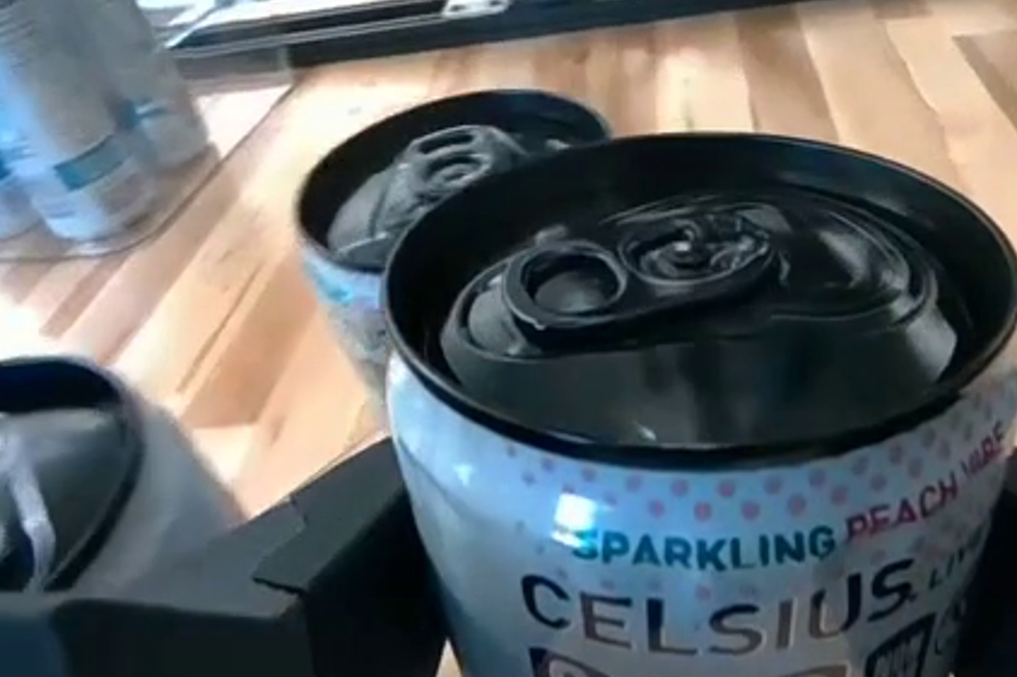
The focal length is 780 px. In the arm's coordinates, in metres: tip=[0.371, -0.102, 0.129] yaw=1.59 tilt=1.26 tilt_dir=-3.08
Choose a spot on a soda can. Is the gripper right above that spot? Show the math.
Soda can: at (702, 324)
Going straight down, the gripper lands at: (694, 441)
Error right in the picture ≈ 0.003 m
Error up in the picture ≈ -0.018 m, after correcting for the viewing angle (in raw pixels, the point is above the landing spot)
Picture right, in the arm's axes = (cos(yaw), sin(yaw)) = (cos(1.59), sin(1.59)) = (-0.019, 1.000)
Picture up, in the arm's axes = (-sin(yaw), cos(yaw)) = (-1.000, -0.019)
Move = error right × picture right + error up × picture up = 0.003 × (-0.019, 1.000) + (-0.018) × (-1.000, -0.019) = (0.018, 0.003) m
New position = tip + move = (0.371, -0.102) + (0.018, 0.003) = (0.389, -0.099) m
Length of the move = √(0.018² + 0.003²) = 0.018 m
Lined up (within 0.02 m)? 0.018 < 0.02, so yes
